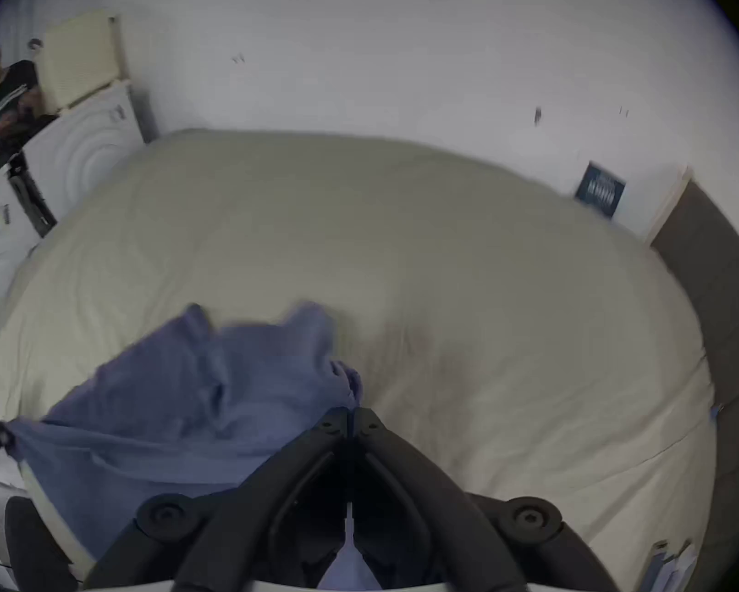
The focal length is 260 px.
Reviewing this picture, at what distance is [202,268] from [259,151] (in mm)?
435

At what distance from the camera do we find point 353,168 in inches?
20.50

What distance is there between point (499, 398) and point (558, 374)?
99mm

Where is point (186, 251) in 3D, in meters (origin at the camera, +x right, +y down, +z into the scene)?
(-0.287, -0.072, 0.340)

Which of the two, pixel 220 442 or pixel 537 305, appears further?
pixel 537 305

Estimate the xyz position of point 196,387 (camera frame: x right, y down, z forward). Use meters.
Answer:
(-0.175, 0.094, 0.216)

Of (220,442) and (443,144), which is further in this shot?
(443,144)

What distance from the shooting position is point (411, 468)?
65mm

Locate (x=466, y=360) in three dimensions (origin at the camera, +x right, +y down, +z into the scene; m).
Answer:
(0.108, 0.071, 0.272)

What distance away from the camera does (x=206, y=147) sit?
0.63 meters

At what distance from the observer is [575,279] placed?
0.37 meters

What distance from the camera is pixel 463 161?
616 millimetres

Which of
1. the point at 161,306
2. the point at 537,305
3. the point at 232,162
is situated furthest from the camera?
the point at 232,162

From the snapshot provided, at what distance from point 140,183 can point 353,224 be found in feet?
2.17

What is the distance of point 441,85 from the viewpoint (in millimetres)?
559

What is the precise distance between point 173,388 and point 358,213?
0.36 meters

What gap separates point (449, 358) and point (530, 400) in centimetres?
11.1

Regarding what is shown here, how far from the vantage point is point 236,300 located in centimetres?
29.4

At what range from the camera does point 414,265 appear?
351 millimetres

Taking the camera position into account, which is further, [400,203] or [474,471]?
[400,203]

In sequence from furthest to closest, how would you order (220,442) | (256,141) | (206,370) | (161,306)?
(256,141)
(161,306)
(206,370)
(220,442)

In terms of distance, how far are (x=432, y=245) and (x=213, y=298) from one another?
1.036ft

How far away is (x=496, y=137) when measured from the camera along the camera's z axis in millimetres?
625
